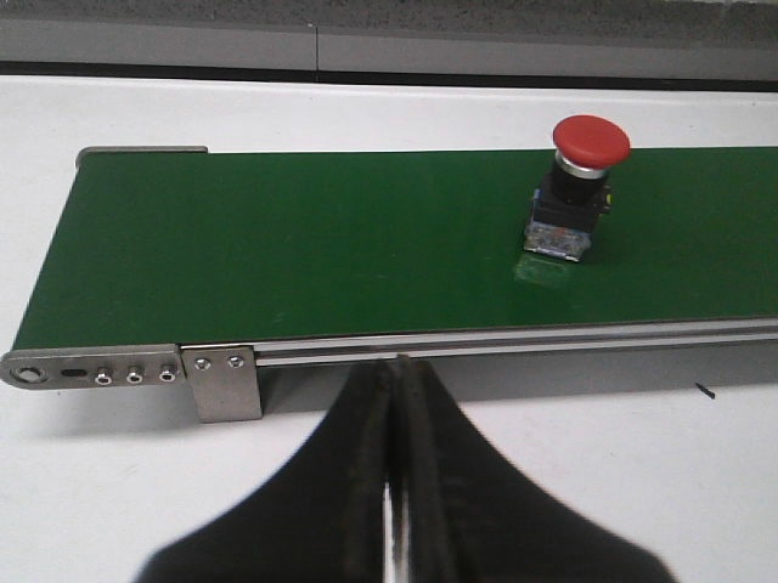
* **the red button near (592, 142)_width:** 3.6 cm
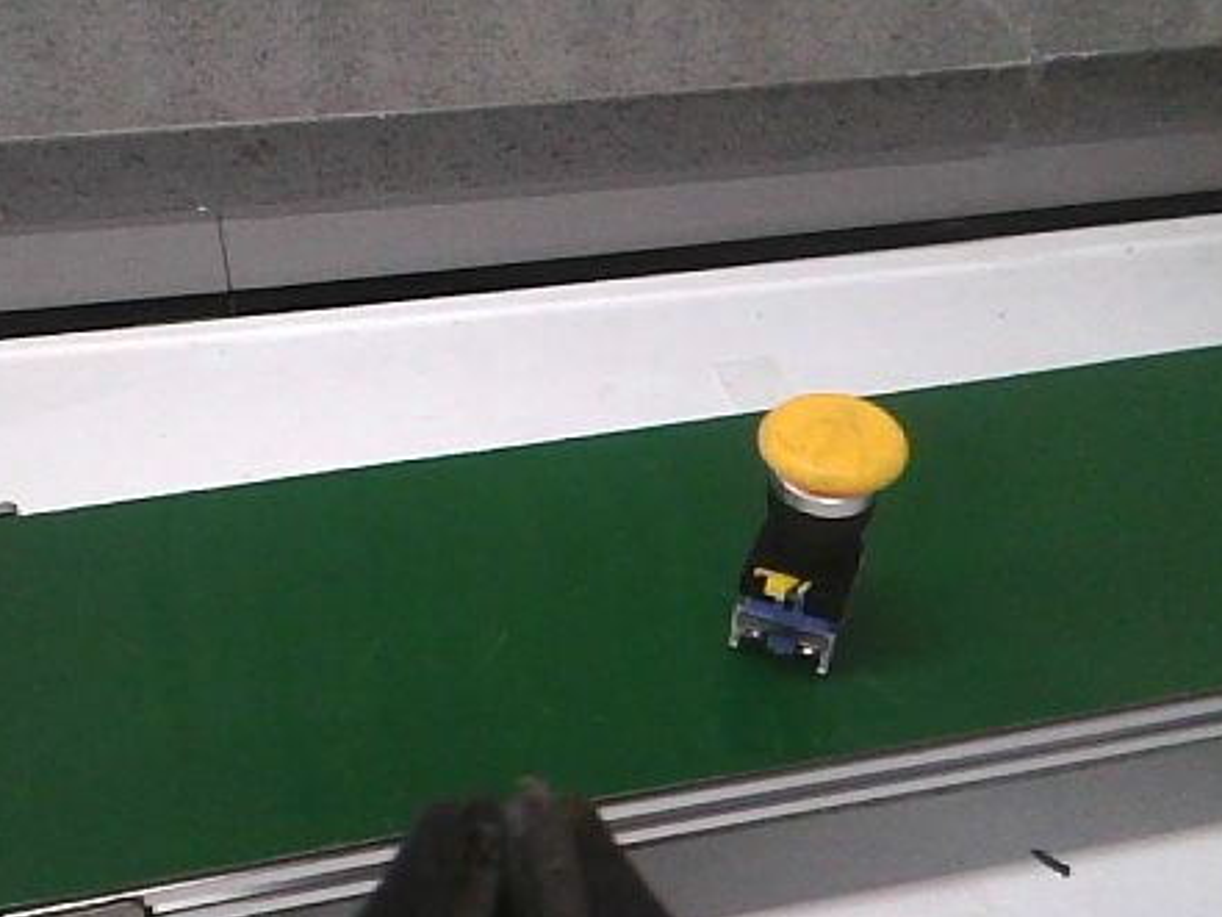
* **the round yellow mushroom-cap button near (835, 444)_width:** 3.7 cm
